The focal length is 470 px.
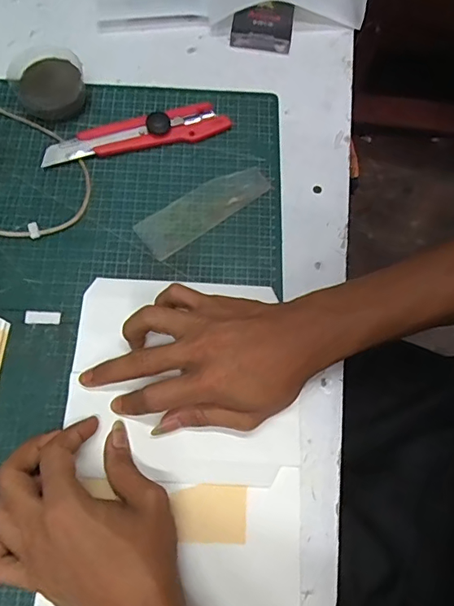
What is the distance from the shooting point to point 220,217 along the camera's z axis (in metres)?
0.412

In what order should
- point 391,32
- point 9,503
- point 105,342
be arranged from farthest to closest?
point 391,32 → point 105,342 → point 9,503

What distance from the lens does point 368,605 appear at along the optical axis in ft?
1.263

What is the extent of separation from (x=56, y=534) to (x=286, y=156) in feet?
1.163

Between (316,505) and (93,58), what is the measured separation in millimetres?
462

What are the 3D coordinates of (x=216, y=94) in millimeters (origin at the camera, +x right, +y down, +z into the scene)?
(-11, -206, 462)

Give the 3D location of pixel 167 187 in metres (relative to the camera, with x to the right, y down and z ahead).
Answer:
(-0.054, -0.104, 0.423)

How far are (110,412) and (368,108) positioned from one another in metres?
0.863

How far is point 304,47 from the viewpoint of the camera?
0.491 m

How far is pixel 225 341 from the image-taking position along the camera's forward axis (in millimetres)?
325

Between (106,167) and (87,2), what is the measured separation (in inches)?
8.32

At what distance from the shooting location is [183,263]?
0.396m

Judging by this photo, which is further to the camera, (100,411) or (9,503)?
(100,411)

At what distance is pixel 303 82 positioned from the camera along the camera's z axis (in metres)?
0.472

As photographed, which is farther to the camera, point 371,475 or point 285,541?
point 371,475

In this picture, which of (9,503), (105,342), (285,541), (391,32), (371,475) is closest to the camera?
(9,503)

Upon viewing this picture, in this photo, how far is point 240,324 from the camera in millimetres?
332

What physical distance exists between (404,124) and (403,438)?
76.8 cm

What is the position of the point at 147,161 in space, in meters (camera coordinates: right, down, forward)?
(-0.073, -0.131, 0.432)

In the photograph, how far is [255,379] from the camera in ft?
1.051

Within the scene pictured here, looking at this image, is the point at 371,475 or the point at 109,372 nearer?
the point at 109,372

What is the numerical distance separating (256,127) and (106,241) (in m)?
0.182

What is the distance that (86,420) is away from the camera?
338 millimetres
